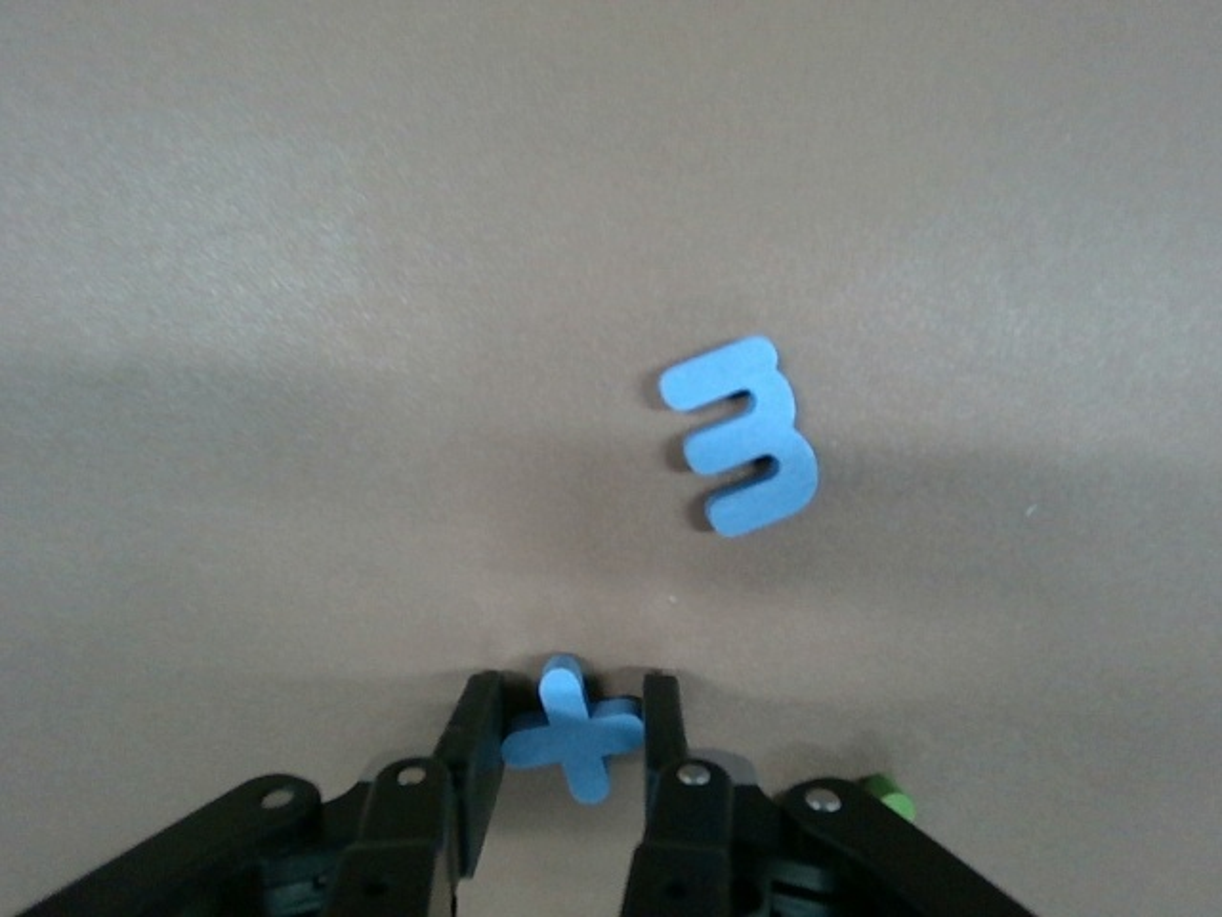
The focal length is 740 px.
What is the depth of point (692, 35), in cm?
14.6
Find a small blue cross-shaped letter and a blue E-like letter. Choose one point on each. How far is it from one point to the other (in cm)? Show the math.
Small blue cross-shaped letter: at (575, 726), depth: about 15.1 cm
Blue E-like letter: at (743, 436), depth: about 14.6 cm
Difference across the image: about 6.8 cm
Depth difference = 15.1 - 14.6 = 0.5 cm
Total distance = sqrt(difference across the image^2 + depth difference^2) = sqrt(6.8^2 + 0.5^2) = 6.8 cm
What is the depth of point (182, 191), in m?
0.146
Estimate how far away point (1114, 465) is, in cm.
15.8
